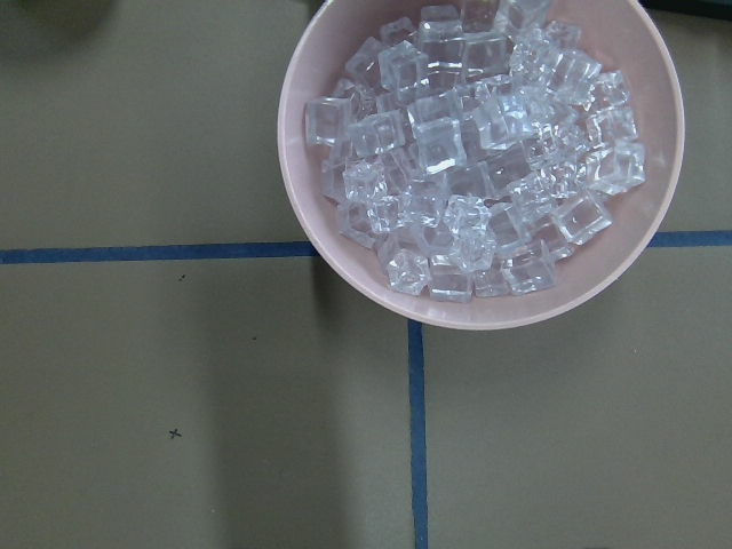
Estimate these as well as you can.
distance from camera to the spot at pixel x=53, y=241 (millimetres)? Digits only. 372
How far off is the spot at pixel x=343, y=114 from whoever took this picture (millimetres)? Digits only. 304
Next, the distance between the spot at pixel x=103, y=192 and the spot at pixel x=361, y=144. I need it in millimetres. Digits only. 194
How far is the spot at pixel x=118, y=370 from where the picture was taken (millimetres)? Digits only. 368
Is the spot at pixel x=361, y=144 less than 200 millimetres away from where the picture was taken? No.
Which object lies further away from the lens, the spot at pixel x=103, y=192 or the spot at pixel x=368, y=245? spot at pixel x=103, y=192
Checking: how far is the spot at pixel x=343, y=114 from the spot at pixel x=53, y=241 (millimetres)? Digits only. 229
Estimate how far from the lens the spot at pixel x=557, y=207 is. I need it in millimetres. Digits only. 301
